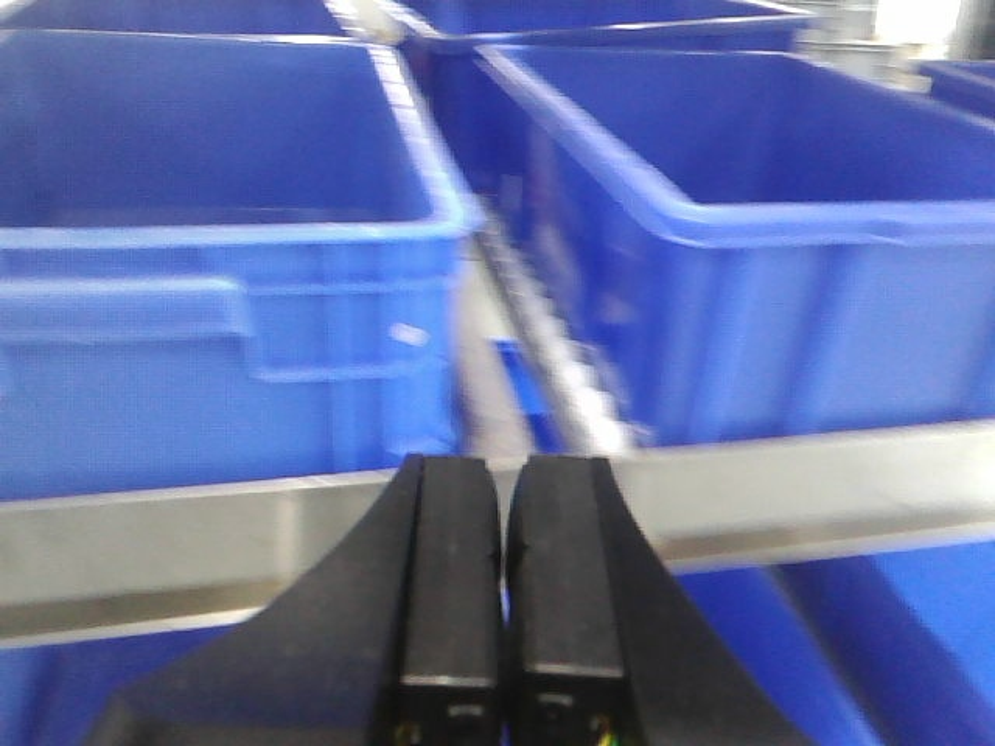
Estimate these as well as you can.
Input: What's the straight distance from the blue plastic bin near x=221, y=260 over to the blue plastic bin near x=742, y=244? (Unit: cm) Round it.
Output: 25 cm
